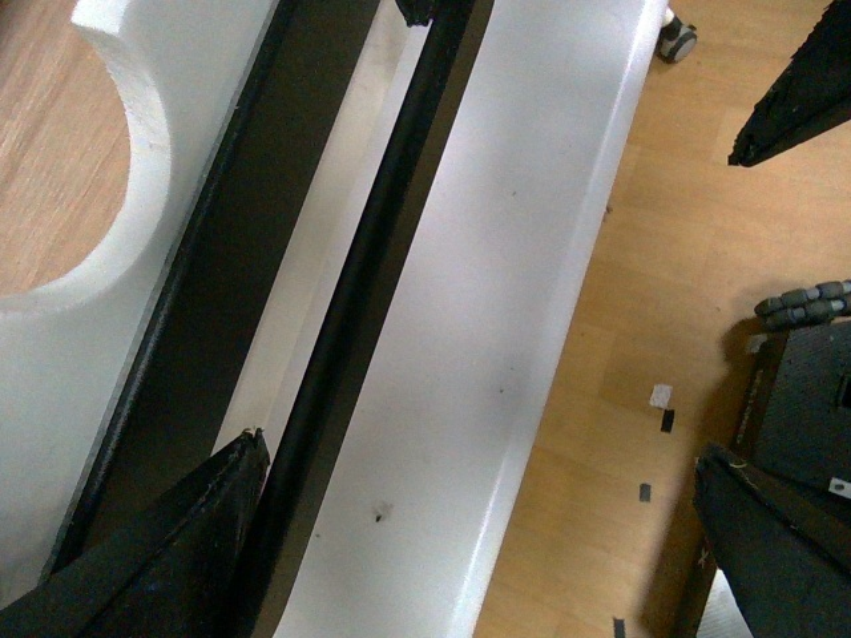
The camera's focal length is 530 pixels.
(1) Is the semicircular notch to the left or right of the long black bar handle in the image?
Solution: Left.
(2) For the gripper to reach the long black bar handle, is the correct image-space direction down or up?
Solution: Up.
